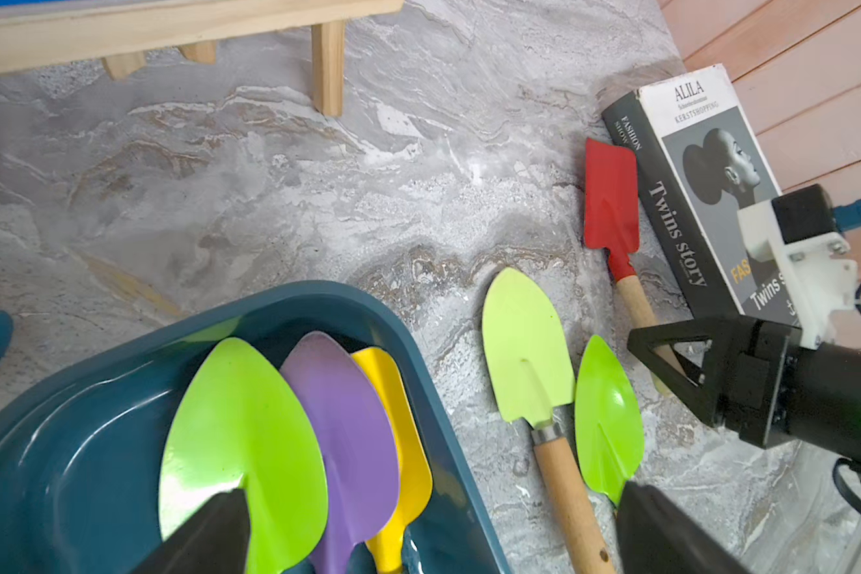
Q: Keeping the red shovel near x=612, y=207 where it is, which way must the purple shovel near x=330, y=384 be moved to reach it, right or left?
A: Right.
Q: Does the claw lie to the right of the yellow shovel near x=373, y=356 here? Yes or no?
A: Yes.
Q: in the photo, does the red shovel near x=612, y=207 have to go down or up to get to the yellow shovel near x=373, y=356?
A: Down.
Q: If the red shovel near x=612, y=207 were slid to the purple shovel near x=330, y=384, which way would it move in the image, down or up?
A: Down.
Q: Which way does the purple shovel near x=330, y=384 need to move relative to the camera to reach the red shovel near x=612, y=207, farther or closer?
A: Farther.
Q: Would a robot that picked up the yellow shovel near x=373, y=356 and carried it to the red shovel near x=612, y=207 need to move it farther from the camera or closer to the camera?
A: Farther.
